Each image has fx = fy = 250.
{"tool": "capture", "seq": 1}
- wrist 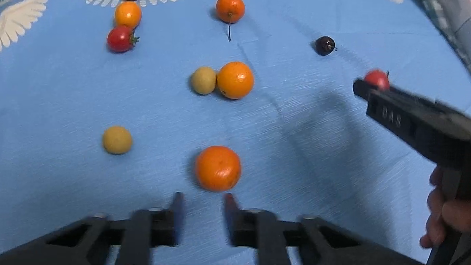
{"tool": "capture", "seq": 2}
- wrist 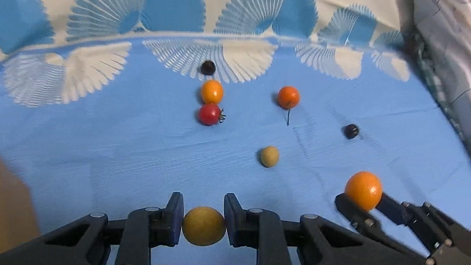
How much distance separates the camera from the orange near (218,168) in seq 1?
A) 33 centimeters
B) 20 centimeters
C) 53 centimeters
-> B)
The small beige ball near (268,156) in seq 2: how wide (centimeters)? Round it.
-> 3 centimeters.
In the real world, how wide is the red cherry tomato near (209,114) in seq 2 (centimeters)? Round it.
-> 3 centimeters.
